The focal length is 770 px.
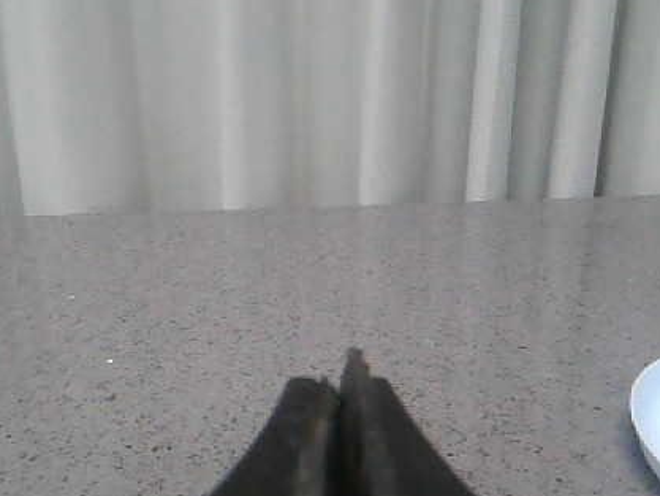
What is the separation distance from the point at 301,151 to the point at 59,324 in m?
0.31

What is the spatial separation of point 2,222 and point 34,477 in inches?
15.62

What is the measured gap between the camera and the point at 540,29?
2.404ft

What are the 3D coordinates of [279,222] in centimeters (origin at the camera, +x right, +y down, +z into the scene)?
(-4.7, -2.3, 71.7)

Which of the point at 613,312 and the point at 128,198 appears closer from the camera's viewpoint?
the point at 613,312

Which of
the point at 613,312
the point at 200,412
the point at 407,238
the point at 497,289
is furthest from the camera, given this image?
the point at 407,238

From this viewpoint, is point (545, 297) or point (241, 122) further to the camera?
point (241, 122)

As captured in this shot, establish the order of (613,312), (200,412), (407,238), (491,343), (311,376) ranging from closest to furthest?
(200,412)
(311,376)
(491,343)
(613,312)
(407,238)

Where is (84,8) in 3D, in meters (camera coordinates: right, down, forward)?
(-0.212, -0.207, 0.681)

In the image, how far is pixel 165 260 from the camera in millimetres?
632

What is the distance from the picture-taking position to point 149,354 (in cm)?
48.9

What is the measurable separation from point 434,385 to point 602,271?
227 millimetres

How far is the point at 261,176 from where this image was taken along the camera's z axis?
74.7cm

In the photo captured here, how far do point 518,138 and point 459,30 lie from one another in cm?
12.3

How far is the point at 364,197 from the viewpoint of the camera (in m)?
0.77

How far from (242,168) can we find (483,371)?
354mm

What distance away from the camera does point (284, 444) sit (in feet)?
0.31

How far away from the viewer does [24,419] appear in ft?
1.39

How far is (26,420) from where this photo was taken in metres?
0.42

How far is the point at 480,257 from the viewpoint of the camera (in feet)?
2.09

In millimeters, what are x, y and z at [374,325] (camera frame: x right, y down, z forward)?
(30, 53, 524)

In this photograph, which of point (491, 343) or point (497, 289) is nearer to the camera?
point (491, 343)

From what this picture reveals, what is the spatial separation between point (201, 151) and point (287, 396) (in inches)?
25.42
